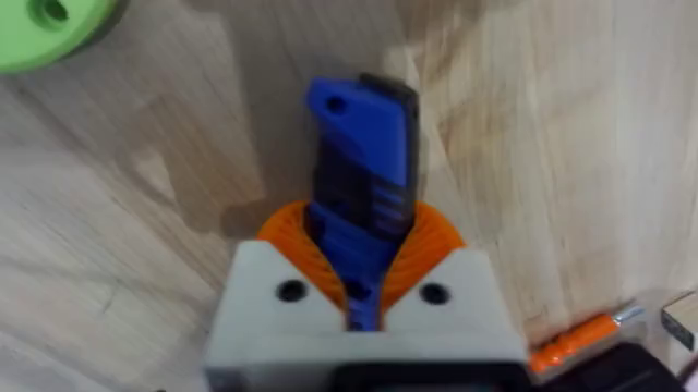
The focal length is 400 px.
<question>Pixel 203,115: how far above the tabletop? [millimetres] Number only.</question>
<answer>0</answer>
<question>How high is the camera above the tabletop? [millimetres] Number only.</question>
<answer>163</answer>
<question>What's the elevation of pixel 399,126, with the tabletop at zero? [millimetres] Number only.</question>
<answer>50</answer>
